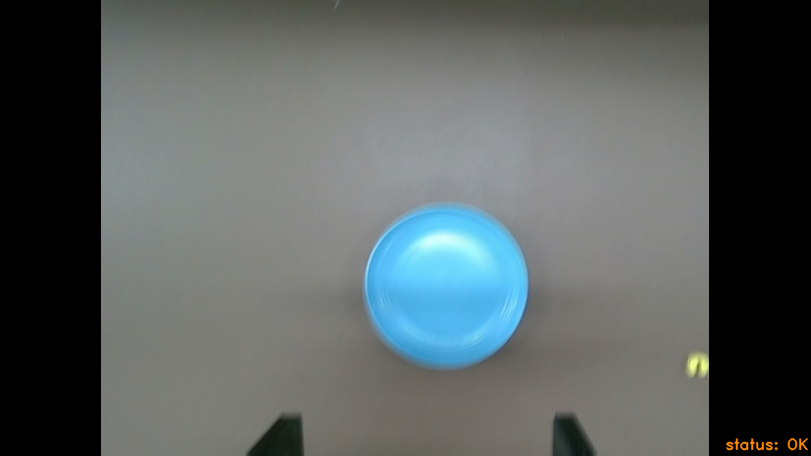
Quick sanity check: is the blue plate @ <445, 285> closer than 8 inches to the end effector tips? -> No
